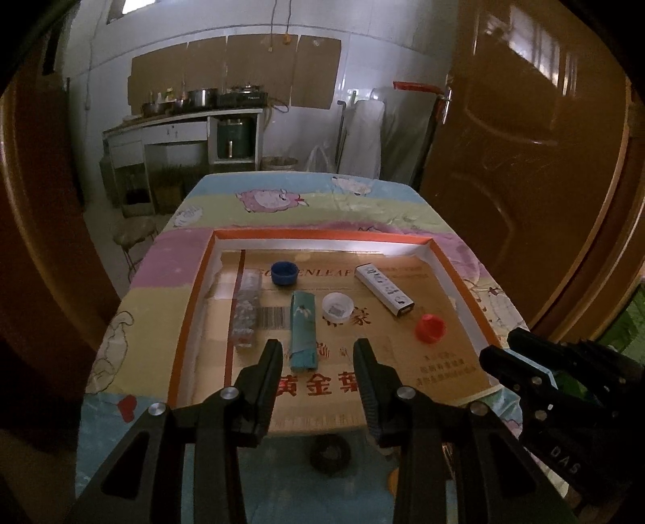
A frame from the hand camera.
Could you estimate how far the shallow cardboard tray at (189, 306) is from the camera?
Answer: 20 centimeters.
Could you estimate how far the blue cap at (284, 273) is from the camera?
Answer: 27 centimeters.
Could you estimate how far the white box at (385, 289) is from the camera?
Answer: 26 centimeters.
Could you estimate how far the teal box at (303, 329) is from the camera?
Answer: 21 centimeters.
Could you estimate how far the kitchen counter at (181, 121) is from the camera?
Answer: 114 centimeters.
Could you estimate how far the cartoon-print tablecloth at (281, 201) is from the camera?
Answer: 43 centimeters.
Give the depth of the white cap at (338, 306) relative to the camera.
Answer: 24 centimeters.
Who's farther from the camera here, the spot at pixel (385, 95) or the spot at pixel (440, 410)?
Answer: The spot at pixel (385, 95).
